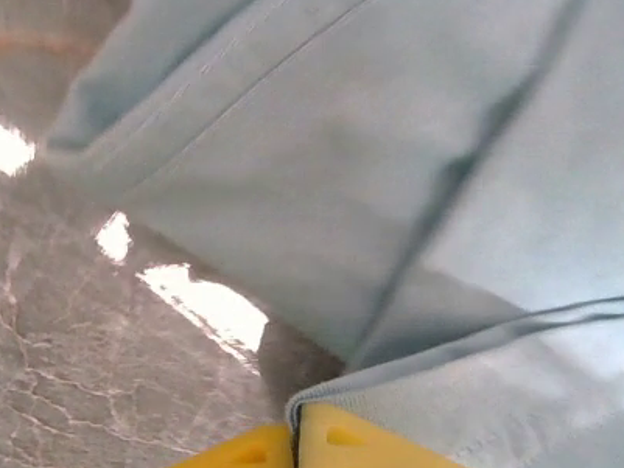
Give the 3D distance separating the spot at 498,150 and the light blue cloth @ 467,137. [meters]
0.006 m
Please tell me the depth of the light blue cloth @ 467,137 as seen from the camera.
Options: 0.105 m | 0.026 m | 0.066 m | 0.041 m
0.105 m
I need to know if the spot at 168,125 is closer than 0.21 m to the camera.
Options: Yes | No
Yes
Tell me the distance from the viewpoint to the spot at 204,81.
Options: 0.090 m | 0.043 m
0.090 m
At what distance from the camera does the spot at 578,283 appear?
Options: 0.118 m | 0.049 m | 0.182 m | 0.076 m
0.118 m
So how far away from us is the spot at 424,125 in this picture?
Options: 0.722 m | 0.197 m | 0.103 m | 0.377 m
0.103 m
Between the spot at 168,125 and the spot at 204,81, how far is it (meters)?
0.008 m
